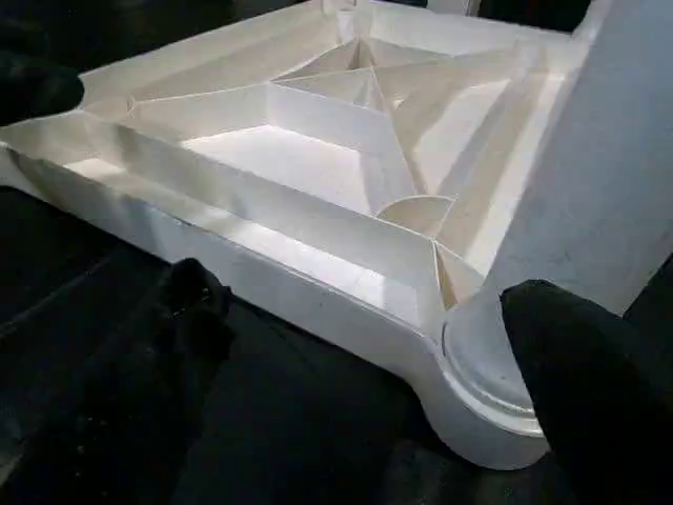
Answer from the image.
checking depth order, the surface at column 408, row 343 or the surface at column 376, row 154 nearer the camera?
the surface at column 408, row 343
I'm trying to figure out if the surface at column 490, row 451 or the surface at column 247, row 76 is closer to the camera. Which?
the surface at column 490, row 451
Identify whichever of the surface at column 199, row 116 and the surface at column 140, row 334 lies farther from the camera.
the surface at column 199, row 116
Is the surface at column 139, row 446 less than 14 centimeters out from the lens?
yes
